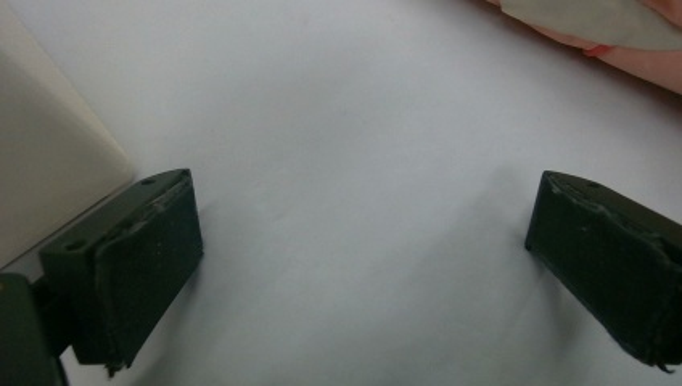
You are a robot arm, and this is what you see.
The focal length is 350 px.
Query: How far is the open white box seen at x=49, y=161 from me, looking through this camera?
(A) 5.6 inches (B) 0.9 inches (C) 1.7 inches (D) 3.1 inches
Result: D
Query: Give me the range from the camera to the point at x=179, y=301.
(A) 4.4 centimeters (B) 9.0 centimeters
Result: B
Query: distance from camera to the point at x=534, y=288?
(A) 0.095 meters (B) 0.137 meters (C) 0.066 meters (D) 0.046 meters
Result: A
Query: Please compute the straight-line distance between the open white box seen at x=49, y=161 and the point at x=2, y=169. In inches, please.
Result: 0.3 inches.
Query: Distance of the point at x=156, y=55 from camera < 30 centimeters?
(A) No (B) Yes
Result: B
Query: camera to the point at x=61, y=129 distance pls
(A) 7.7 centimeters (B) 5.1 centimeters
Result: A
